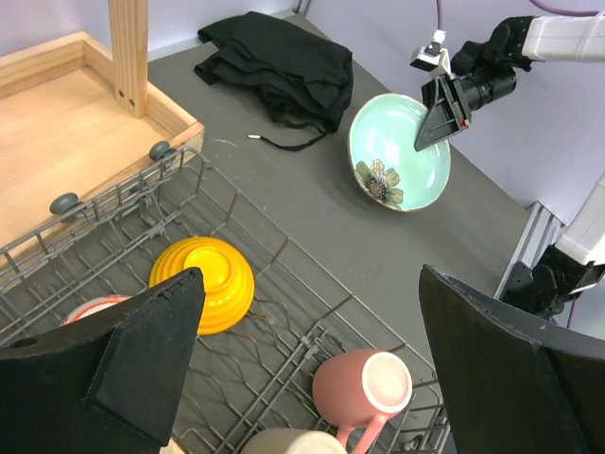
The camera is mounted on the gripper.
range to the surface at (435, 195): 63.2 centimetres
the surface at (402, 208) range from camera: 61.5 centimetres
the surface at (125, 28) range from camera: 44.0 centimetres
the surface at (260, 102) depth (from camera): 66.8 centimetres
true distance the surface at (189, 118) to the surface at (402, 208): 36.0 centimetres
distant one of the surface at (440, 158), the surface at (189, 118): The surface at (440, 158)
